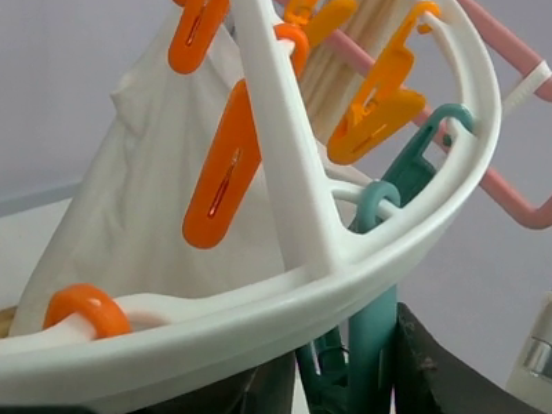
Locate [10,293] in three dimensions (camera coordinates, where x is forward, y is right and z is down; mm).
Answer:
(601, -282, 93)

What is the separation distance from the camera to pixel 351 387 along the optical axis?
0.400 ft

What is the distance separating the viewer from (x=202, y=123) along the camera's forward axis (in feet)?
1.29

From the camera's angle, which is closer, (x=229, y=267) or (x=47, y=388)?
(x=47, y=388)

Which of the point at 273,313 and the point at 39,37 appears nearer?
the point at 273,313

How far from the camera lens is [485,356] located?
687 millimetres

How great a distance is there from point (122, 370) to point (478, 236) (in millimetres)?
645

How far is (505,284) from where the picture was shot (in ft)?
2.13

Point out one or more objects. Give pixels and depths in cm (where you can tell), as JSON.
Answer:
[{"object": "ring", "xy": [342, 261]}, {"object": "white garment", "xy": [148, 192], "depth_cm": 44.3}, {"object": "teal clip", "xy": [363, 400], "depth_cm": 12.2}]

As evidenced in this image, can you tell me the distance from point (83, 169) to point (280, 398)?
0.73m

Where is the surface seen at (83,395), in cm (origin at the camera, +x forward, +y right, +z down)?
(7.2, -2.5, 2.5)

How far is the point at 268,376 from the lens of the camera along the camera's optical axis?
98 millimetres

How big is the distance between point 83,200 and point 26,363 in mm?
415

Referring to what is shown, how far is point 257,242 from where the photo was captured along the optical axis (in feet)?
1.29

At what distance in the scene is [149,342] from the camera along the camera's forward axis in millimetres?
73

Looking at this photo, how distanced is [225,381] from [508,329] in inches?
26.06

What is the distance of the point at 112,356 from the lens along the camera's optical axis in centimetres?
7.1

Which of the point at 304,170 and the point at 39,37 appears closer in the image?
the point at 304,170
